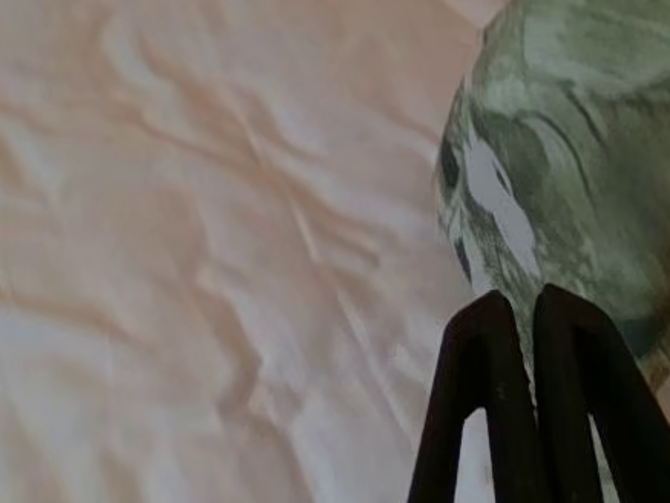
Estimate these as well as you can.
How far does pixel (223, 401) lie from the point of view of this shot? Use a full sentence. Pixel (223, 401) lies at roughly 40.9 centimeters from the camera.
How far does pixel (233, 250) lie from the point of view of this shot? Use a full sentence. Pixel (233, 250) lies at roughly 46.4 centimeters from the camera.
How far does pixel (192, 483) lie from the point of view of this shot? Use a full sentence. Pixel (192, 483) lies at roughly 38.3 centimeters from the camera.
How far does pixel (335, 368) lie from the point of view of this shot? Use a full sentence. Pixel (335, 368) lies at roughly 42.5 centimeters from the camera.
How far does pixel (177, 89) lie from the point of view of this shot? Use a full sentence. Pixel (177, 89) lies at roughly 53.3 centimeters from the camera.
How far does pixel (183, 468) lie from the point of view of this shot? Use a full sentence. Pixel (183, 468) lies at roughly 38.7 centimeters from the camera.
